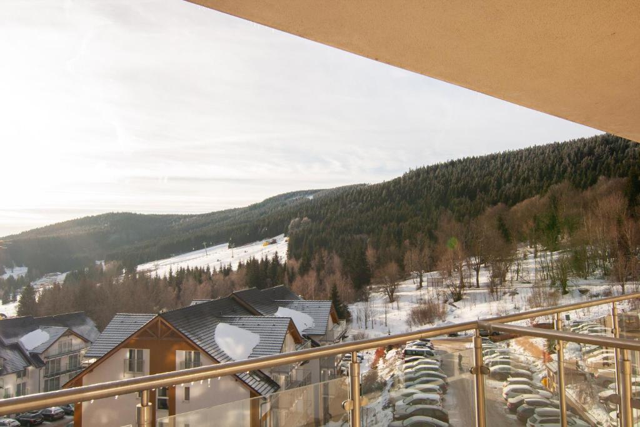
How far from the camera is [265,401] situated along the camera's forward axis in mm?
1024

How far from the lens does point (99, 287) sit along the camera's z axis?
2636cm

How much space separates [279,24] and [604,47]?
1095 millimetres

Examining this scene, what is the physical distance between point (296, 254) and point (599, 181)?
16.1 meters

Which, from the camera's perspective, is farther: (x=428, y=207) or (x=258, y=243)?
(x=258, y=243)

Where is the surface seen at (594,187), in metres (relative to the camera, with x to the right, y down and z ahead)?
(12.58, -1.20, 19.92)

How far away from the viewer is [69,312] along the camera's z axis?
24953 mm

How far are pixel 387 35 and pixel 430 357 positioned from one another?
99 centimetres

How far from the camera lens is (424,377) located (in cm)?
125

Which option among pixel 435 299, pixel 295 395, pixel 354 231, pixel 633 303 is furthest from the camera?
pixel 354 231

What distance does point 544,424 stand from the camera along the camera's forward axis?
130 cm

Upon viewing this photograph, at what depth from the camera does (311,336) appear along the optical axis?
15984mm

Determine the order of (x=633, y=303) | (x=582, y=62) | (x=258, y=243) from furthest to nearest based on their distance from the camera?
(x=258, y=243) → (x=633, y=303) → (x=582, y=62)

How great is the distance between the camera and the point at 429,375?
50.1 inches

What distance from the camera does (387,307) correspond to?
22594 mm

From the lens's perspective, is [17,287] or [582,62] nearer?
[582,62]

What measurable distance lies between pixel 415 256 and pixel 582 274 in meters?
7.64

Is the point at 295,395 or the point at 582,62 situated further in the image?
the point at 582,62

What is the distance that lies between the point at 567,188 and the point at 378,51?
22339 millimetres

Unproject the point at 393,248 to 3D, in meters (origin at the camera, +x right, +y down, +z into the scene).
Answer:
(4.02, 1.92, 23.78)

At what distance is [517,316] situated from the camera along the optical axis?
1589 millimetres

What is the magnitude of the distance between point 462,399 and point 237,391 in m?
0.68

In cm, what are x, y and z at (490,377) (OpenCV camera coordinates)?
(52, 50, 133)
